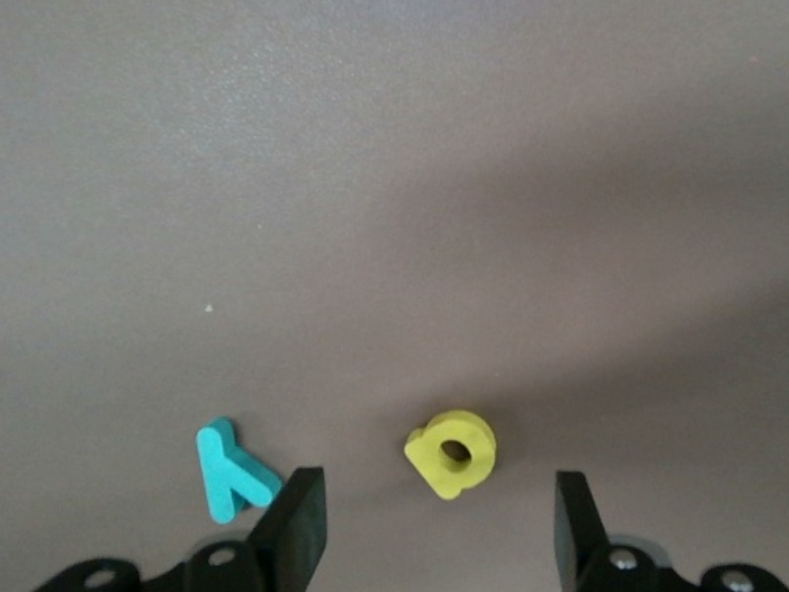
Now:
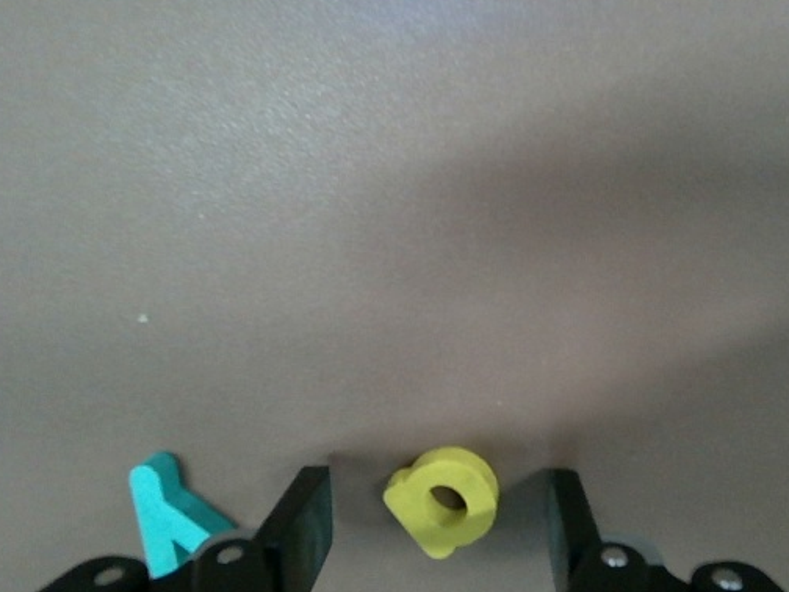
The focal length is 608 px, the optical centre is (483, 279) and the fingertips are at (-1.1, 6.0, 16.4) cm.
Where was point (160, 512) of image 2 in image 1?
[221, 465]
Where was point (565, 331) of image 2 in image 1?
[554, 315]
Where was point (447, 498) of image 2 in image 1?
[455, 450]
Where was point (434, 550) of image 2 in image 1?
[444, 492]
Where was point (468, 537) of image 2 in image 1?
[472, 481]
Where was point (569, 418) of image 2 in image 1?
[562, 382]
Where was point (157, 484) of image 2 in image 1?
[218, 442]
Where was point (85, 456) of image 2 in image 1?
[157, 421]
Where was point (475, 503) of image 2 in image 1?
[478, 454]
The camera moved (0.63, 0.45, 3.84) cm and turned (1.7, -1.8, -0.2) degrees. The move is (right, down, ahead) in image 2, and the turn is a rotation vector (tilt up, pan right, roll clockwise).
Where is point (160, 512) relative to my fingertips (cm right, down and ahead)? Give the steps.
Same point in image 1: (221, 465)
Lens distortion: small
Corrected for the turn = (221, 465) rotated by (-1.7, 1.8, 0.2) degrees = (240, 481)
Parallax in x = 240 - 160 = 80 px
Pixels from centre = 240 - 483 = -243 px
Depth = (focal length * move right - pixels from centre * move ahead) / parallax = (608 * 0.63 - (-243) * 3.84) / 80 = (383.04 - (-933.12)) / 80 = 1316.16 / 80 = 16.5 cm
Right of the camera: about -8.9 cm
Down from the camera: about 6.4 cm
Offset = (right, down, depth) - fingertips = (-8.9, 6.4, 16.5) - (-1.1, 6.0, 16.4) = (-7.8, 0.4, 0.1) cm
Is that point where the fingertips would close? no
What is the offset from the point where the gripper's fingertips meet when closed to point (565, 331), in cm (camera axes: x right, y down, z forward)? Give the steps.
Same point in image 1: (554, 315)
Lens distortion: small
Corrected for the turn = (554, 315) rotated by (-1.7, 1.8, 0.2) degrees = (573, 334)
Parallax in x = 573 - 565 = 8 px, too small to triangulate
Estimated depth: about 14.5 cm
Right of the camera = (x - centre x) * depth / focal length = (565 - 483) * 14.5 / 608 = 2.0 cm
Down from the camera = (y - centre y) * depth / focal length = (331 - 279) * 14.5 / 608 = 1.2 cm
Offset = (right, down, depth) - fingertips = (2.0, 1.2, 14.5) - (-1.1, 6.0, 16.4) = (3.1, -4.8, -1.9) cm
Is that point where the fingertips would close? no
